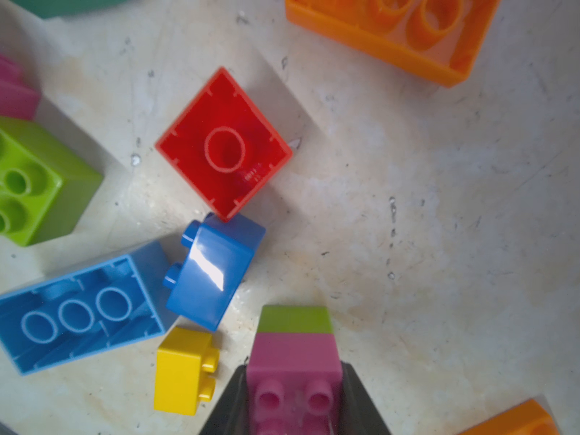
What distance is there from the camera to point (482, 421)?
0.116m

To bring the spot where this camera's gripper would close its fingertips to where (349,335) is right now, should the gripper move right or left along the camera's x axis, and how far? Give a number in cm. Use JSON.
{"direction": "right", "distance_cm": 2.5}

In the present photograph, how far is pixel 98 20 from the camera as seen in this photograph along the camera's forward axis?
0.090 metres

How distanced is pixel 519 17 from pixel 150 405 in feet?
0.712

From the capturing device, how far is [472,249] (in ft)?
0.326

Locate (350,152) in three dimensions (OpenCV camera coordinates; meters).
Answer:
(0.023, -0.023, 0.094)

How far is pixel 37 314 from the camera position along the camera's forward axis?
91 millimetres

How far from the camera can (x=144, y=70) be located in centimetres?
9.2

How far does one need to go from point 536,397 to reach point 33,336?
0.223 meters

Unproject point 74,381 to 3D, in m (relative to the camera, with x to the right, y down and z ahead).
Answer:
(-0.109, 0.078, 0.122)

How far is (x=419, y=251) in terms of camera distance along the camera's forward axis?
0.100 meters

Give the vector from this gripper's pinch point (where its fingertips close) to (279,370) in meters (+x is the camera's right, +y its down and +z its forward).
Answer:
(-0.006, -0.013, -0.022)

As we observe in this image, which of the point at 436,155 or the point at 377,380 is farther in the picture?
the point at 377,380

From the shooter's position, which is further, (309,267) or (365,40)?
(309,267)

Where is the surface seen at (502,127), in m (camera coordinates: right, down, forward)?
(0.079, -0.031, 0.090)

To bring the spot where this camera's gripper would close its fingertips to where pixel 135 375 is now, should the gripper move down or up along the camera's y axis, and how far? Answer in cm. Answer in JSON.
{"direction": "down", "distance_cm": 1.8}

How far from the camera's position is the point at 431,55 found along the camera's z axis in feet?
0.277

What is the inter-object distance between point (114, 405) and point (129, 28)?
0.525 ft

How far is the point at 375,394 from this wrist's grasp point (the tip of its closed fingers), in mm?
53

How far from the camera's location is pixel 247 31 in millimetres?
88

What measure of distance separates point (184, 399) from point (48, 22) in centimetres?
14.3

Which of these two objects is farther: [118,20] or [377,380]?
[377,380]

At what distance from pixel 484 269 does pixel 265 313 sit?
3.72 inches

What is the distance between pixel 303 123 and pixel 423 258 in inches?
2.81

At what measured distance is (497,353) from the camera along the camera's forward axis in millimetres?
108
